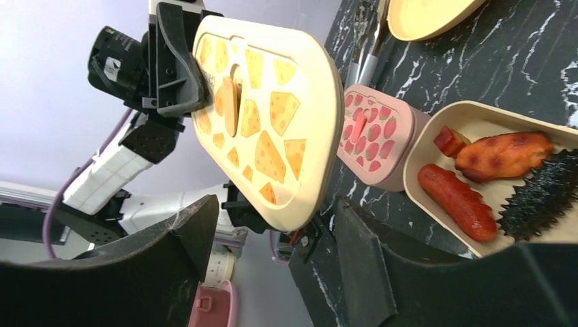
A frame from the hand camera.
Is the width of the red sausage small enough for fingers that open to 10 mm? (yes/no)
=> no
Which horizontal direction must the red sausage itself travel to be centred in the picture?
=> left
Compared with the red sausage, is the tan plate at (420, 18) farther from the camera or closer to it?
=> farther
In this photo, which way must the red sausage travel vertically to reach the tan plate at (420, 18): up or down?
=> up
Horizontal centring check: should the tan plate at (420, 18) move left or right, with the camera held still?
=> left
